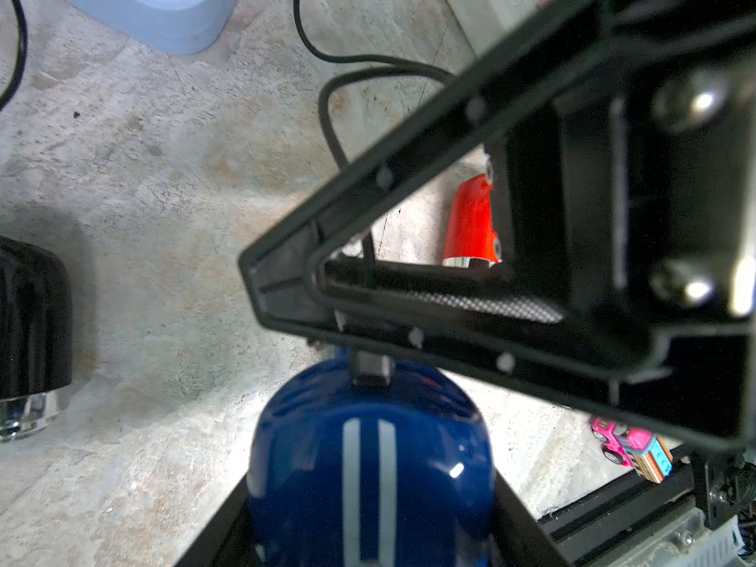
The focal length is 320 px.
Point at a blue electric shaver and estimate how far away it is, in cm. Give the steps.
Location: (369, 467)
Endpoints: (250, 460), (492, 460)
Size in pixels = 492 − 250 = 242 px
Physical size ≈ 5.4 cm
Distance from the camera = focal length × physical size ÷ size in pixels = 320 × 5.4 ÷ 242 = 7.1 cm
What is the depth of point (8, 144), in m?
0.13
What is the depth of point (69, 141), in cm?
13.8
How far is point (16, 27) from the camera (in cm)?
13.3
